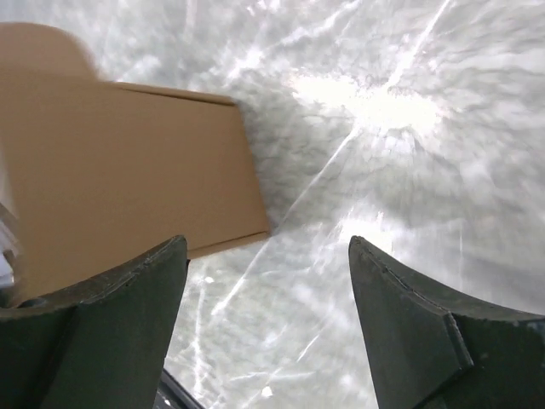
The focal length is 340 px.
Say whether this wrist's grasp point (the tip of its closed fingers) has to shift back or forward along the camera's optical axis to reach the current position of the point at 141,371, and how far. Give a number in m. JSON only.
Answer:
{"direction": "back", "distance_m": 0.050}

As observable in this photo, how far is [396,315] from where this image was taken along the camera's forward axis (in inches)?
3.43

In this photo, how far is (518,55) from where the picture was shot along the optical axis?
162 millimetres

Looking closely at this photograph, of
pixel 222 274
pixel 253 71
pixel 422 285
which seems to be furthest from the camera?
pixel 222 274

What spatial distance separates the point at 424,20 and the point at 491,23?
3.3 centimetres

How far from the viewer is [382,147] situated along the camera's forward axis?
204mm

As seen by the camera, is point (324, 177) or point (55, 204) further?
point (324, 177)

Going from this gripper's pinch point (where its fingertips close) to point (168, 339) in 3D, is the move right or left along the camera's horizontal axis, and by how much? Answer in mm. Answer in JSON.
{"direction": "left", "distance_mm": 35}

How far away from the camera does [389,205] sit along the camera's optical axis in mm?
205

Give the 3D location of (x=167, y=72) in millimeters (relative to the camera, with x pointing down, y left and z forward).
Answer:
(-122, 105, 312)

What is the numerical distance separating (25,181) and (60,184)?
1.3 cm

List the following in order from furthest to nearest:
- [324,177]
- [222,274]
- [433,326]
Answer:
[222,274]
[324,177]
[433,326]

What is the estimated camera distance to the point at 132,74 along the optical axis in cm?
34.4

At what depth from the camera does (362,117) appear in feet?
0.688

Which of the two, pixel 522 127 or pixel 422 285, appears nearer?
pixel 422 285

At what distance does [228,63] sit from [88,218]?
0.552 feet

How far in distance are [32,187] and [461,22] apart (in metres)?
0.225

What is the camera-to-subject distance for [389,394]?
9.4 centimetres

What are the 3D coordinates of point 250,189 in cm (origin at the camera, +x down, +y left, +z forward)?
(-1.0, 2.1, 25.4)

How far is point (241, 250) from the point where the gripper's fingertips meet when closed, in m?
0.135

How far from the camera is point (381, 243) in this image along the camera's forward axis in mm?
210

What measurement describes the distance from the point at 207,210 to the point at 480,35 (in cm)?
18.2

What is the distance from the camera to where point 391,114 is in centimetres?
20.0

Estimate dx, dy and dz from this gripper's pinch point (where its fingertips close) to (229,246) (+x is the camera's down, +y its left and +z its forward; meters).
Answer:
(0.011, 0.028, 0.077)

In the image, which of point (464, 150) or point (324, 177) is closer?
point (464, 150)

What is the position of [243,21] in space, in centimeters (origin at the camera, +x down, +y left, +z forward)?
(-13.9, 2.7, 25.5)

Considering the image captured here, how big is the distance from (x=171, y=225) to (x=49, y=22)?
0.423m
